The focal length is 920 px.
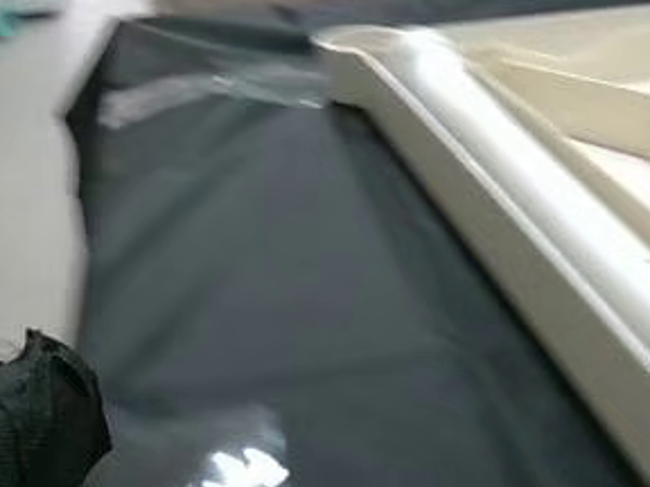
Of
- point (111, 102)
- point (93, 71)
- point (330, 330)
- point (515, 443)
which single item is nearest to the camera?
point (515, 443)

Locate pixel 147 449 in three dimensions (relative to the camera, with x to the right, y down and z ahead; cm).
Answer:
(-5.6, 6.6, 29.0)

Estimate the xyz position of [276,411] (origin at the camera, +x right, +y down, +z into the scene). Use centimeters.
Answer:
(-1.6, 5.6, 30.5)

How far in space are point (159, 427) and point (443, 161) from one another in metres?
0.202

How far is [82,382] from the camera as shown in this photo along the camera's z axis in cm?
9.7

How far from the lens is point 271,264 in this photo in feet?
1.301

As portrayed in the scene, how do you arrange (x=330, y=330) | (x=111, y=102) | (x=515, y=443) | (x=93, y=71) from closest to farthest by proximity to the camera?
(x=515, y=443), (x=330, y=330), (x=111, y=102), (x=93, y=71)

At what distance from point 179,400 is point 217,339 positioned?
39mm

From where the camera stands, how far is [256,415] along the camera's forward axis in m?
0.304

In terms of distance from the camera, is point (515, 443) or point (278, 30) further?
point (278, 30)

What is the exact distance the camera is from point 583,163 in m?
0.389

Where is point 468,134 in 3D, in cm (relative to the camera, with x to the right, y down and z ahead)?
(6.7, -5.1, 43.4)

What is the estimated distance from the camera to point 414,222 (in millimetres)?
429

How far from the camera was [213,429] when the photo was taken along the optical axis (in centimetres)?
29.7

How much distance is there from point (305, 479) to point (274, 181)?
0.227 m

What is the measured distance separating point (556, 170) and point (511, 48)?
0.192 meters

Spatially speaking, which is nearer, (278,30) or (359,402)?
(359,402)

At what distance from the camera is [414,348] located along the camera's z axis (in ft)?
1.100

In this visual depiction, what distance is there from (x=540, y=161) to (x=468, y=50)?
17.3 cm

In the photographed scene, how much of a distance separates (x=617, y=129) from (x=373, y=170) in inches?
5.01

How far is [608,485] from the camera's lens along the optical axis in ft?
0.882

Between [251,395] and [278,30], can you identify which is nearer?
[251,395]

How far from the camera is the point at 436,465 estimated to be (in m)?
0.278
